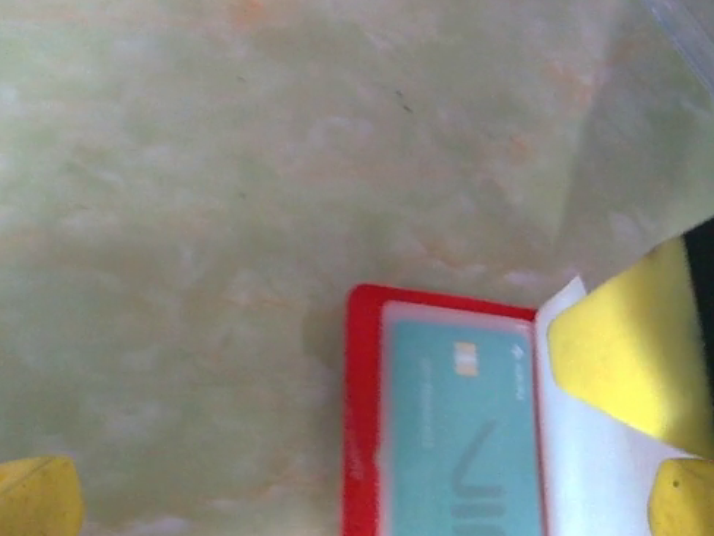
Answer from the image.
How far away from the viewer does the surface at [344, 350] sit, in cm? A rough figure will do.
about 19 cm
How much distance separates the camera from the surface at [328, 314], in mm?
about 196 mm
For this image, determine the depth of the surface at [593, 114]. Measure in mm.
about 262 mm
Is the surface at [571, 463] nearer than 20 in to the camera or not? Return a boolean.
true
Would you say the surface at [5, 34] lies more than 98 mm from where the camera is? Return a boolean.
true
